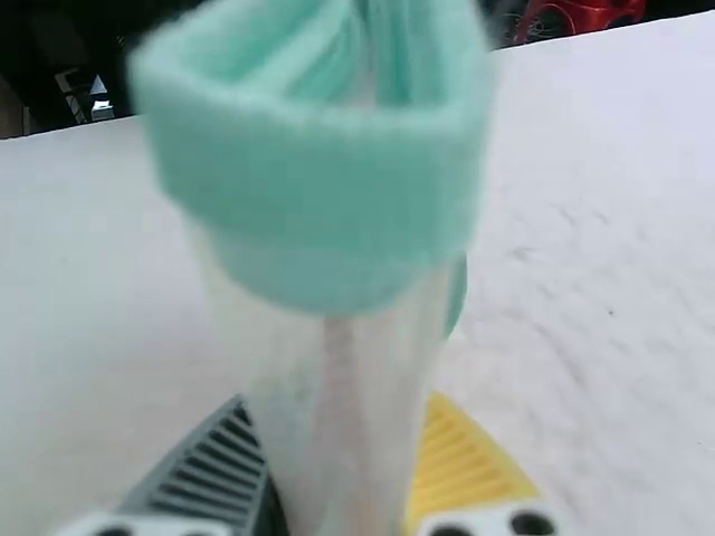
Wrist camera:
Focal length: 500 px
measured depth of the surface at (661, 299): 30 cm
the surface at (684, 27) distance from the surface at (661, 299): 43 cm
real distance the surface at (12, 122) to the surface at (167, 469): 131 cm
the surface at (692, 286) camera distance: 30 cm
